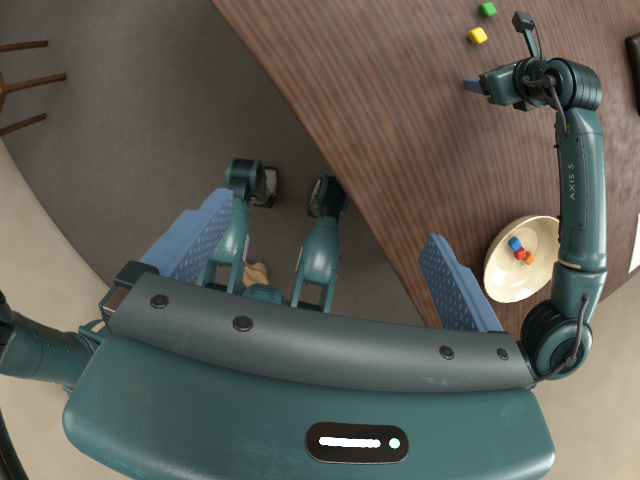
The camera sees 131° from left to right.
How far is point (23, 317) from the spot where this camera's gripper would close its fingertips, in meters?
0.32

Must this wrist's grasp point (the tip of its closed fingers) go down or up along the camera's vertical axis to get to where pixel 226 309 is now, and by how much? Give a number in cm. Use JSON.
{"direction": "down", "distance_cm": 2.3}

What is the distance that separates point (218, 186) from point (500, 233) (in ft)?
4.01

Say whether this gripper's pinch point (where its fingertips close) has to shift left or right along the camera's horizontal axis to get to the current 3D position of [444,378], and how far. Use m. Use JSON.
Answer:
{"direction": "right", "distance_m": 0.022}

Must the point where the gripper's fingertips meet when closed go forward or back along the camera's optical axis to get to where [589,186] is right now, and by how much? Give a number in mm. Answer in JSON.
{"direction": "forward", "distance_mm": 35}

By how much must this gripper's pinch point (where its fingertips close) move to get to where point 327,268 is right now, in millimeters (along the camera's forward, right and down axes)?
(589, 13, 83)

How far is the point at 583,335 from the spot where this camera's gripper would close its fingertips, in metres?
0.31

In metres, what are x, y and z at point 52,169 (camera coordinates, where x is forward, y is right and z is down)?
(1.237, -1.820, -0.480)

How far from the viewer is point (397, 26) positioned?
347 millimetres

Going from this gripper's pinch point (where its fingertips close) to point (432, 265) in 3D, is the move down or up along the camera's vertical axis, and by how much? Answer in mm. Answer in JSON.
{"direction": "down", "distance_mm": 21}

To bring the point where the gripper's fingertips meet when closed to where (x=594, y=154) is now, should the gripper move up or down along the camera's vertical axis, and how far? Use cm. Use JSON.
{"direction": "up", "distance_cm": 8.0}

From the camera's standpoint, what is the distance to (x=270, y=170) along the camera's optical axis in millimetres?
1224

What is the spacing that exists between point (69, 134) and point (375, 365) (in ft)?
6.50

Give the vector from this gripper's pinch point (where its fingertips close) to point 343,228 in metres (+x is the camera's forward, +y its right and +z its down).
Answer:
(1.257, 0.112, -0.051)

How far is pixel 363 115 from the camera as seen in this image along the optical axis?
17.09 inches

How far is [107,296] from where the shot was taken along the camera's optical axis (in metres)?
0.06

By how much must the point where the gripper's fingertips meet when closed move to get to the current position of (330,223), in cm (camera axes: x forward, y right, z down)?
(63.2, 2.3, -3.9)

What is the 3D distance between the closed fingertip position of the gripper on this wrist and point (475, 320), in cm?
8.8

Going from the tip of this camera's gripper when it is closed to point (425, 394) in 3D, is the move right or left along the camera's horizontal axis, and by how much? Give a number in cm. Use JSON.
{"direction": "right", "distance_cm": 1.7}

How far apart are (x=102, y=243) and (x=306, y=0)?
196.0 cm
